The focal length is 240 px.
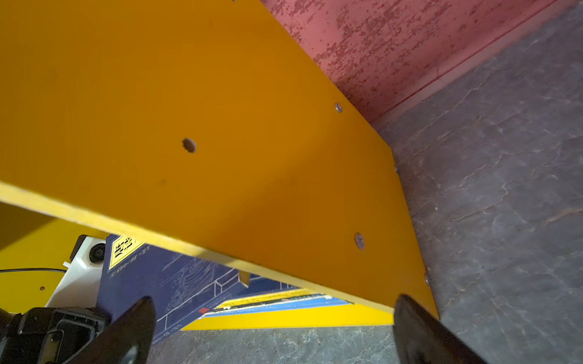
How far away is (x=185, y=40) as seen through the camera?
11.3cm

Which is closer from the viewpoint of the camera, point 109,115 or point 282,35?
point 109,115

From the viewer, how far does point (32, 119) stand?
0.058m

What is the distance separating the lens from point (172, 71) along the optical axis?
10.0 centimetres

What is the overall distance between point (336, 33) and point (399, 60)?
9.9 cm

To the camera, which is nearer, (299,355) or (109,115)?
(109,115)

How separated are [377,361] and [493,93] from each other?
0.996 ft

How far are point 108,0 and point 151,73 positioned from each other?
30 millimetres

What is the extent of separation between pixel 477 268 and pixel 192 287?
0.828 feet

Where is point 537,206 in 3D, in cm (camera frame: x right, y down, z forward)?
(21.3, 1.9, 23.4)

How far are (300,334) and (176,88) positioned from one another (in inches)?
13.29

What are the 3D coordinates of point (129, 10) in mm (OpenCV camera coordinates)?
(-67, -67, 92)

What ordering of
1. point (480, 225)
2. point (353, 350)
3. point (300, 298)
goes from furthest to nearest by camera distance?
point (353, 350)
point (480, 225)
point (300, 298)

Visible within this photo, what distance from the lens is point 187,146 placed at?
0.311 ft

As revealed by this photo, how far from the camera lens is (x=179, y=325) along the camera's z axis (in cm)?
16.2

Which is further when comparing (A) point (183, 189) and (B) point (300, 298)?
(B) point (300, 298)

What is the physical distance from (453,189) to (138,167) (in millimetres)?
306

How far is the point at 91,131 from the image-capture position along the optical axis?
0.068m

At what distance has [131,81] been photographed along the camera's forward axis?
0.274ft

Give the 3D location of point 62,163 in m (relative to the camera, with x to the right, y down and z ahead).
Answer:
(-0.062, -0.005, 0.060)

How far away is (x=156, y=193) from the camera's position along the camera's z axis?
0.255 ft

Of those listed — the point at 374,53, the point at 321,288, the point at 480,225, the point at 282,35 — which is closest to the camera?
the point at 321,288

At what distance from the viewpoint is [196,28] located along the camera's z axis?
12.2 centimetres
